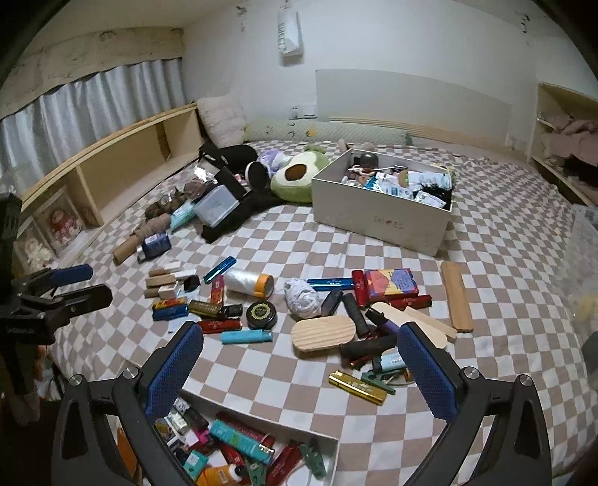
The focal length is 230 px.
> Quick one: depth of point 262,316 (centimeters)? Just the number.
34.8
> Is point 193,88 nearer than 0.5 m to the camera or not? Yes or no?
No
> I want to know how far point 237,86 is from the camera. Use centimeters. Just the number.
108.6
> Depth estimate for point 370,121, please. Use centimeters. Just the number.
108.0
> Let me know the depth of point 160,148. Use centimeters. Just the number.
103.5
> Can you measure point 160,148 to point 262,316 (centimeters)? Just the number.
124.0
